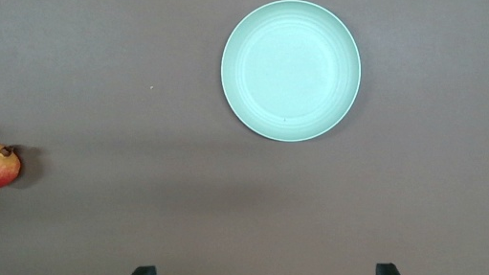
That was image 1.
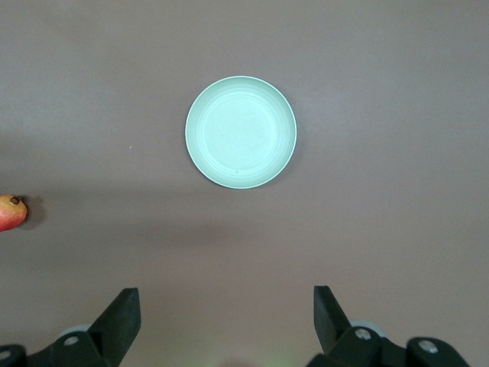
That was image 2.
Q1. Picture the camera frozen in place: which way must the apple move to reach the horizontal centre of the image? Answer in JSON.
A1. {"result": "right"}

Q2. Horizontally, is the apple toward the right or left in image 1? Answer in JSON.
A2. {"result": "left"}

